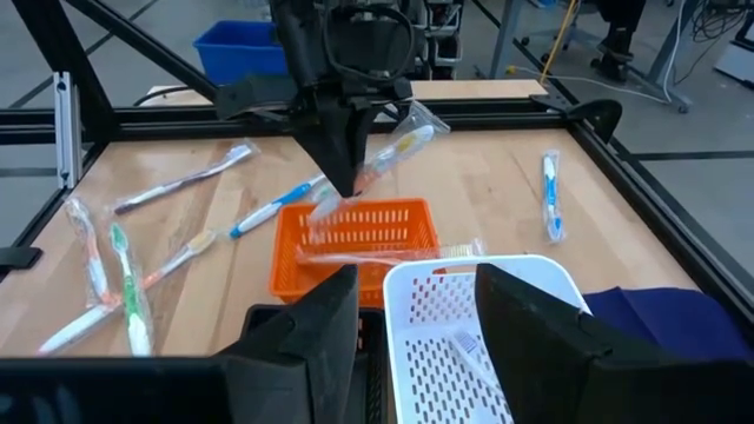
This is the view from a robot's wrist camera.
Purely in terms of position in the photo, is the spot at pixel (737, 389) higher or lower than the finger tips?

lower

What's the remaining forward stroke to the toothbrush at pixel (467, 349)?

roughly 17.6 centimetres

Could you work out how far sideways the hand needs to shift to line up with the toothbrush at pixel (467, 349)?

right 6.7 centimetres

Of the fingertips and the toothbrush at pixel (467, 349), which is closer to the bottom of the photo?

the toothbrush at pixel (467, 349)

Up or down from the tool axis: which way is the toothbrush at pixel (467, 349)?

down

